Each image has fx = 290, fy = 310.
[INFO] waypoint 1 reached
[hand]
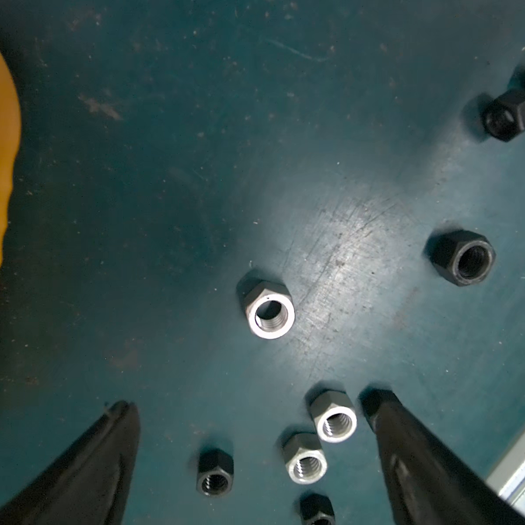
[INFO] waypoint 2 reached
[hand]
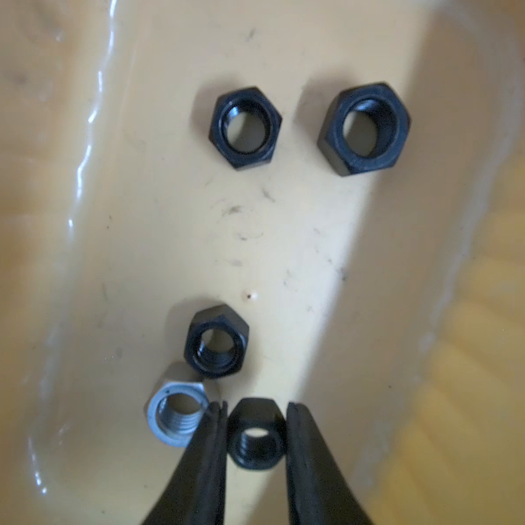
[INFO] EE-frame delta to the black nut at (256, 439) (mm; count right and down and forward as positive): [-1, +3, -4]
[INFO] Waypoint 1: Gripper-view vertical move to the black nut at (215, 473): down
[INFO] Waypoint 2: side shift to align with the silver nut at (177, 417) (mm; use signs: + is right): -30
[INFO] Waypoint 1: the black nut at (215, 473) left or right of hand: left
